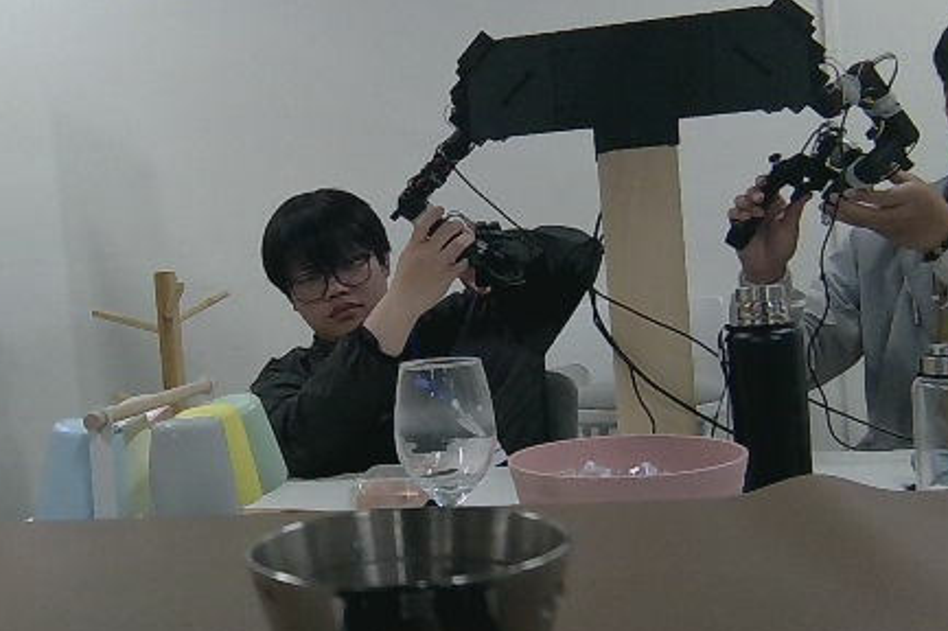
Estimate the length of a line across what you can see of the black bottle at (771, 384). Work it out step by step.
Actual span ≈ 7.0 cm
Opposite edges: (730, 389), (806, 380)
Apparent span = √((806 − 730)² + (389 − 380)²) = 77 px
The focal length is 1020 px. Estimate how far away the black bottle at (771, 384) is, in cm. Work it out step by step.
Depth = focal length × actual span / apparent span = 1020 × 7.0 / 77 = 92.7 cm
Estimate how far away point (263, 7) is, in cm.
263.6
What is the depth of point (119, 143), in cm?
271.8
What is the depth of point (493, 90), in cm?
126.2
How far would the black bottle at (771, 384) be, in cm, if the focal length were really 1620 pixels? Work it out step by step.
Depth = focal length × actual span / apparent span = 1620 × 7.0 / 77 = 147.3 cm
